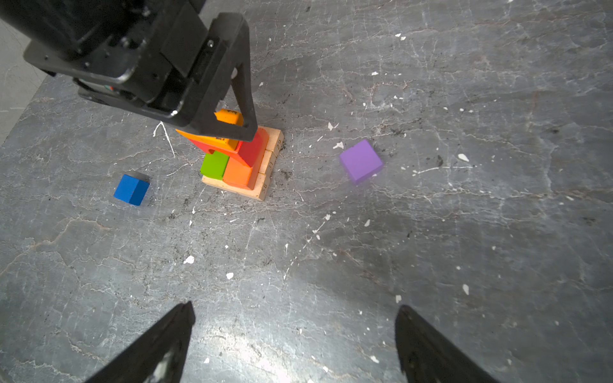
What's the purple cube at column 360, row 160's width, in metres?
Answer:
0.031 m
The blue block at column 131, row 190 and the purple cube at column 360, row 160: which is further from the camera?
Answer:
the blue block
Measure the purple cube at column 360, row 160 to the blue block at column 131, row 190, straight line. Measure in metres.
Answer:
0.270 m
